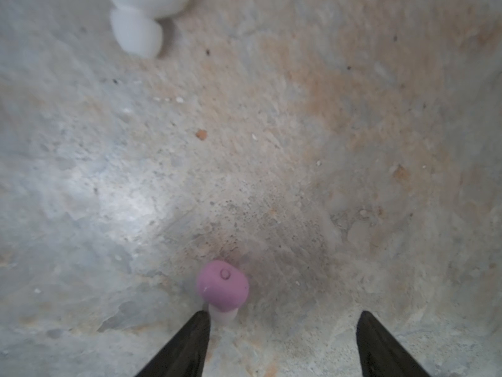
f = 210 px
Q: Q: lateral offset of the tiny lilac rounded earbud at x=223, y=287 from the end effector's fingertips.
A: left: 2.4 cm
